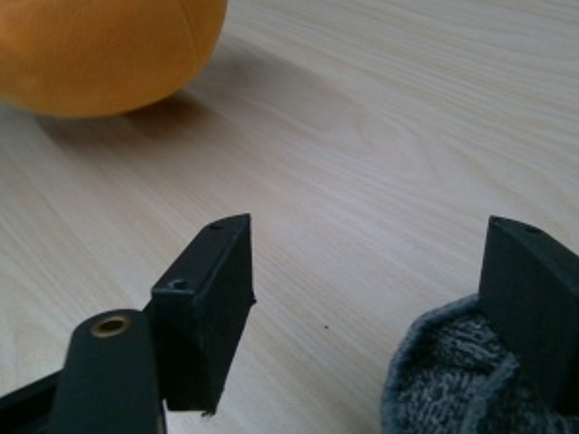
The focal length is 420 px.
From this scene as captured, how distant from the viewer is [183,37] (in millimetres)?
203

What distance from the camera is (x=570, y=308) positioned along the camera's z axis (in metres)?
0.064

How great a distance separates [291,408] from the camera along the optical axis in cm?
13.5

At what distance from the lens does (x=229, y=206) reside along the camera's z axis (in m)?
0.199

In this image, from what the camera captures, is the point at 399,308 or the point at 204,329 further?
the point at 399,308

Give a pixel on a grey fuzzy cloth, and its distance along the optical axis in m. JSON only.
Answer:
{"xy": [456, 386], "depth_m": 0.109}

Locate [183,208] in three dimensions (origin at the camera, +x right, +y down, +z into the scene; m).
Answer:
(-0.050, -0.004, 0.204)

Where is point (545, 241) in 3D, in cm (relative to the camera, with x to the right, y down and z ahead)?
(5.1, 0.5, 7.9)

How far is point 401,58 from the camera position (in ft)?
0.833

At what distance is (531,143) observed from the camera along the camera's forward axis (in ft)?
0.619

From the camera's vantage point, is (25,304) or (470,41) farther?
(470,41)

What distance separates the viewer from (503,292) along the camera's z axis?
86mm

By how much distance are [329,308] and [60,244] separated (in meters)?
0.131

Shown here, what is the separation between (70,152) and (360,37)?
196 mm

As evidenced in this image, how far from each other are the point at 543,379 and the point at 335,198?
12.6 cm

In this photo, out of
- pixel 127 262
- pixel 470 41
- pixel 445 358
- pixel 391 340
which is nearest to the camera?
pixel 445 358

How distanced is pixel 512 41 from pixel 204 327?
0.267 m

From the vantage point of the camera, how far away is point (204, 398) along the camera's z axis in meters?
0.072
